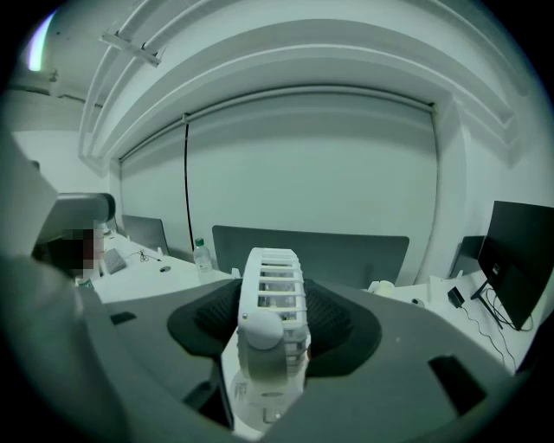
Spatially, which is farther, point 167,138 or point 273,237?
point 167,138

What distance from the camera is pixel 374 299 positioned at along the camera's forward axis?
0.152ft

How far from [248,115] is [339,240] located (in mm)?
845

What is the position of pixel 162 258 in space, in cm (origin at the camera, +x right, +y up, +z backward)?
(-73.1, -25.7, -66.0)

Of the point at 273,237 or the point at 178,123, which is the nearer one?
the point at 273,237

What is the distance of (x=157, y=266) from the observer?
1.880 ft

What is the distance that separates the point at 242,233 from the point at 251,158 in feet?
1.504

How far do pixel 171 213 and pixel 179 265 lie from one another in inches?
23.76

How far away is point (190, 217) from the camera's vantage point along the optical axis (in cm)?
92.7

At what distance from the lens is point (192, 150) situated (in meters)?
0.811

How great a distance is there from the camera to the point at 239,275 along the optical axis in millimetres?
550

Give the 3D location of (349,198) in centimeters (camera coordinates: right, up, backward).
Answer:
(38.0, 10.3, -62.7)

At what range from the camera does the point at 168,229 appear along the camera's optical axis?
102.9 cm

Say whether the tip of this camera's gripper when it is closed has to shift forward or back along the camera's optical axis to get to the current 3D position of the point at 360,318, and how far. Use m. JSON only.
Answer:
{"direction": "back", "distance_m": 0.064}

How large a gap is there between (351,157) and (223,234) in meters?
0.720

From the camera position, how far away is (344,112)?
542 mm

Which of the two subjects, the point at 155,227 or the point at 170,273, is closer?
the point at 170,273

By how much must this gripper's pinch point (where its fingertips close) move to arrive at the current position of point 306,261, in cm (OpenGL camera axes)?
(12.2, -11.3, -37.0)

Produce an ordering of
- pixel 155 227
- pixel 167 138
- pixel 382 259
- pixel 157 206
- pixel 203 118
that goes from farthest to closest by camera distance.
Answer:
1. pixel 157 206
2. pixel 167 138
3. pixel 203 118
4. pixel 155 227
5. pixel 382 259

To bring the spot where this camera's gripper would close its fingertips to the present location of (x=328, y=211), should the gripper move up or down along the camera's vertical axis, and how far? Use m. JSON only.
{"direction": "up", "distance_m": 0.089}

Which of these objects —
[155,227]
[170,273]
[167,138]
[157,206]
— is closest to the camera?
[170,273]

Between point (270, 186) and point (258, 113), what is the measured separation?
0.456m

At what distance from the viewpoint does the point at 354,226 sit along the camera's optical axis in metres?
0.645

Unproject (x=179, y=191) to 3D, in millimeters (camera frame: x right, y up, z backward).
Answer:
(-788, 217, -911)

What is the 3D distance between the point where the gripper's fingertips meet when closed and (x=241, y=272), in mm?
507

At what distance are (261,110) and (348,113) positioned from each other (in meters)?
0.492

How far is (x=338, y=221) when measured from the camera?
662 mm
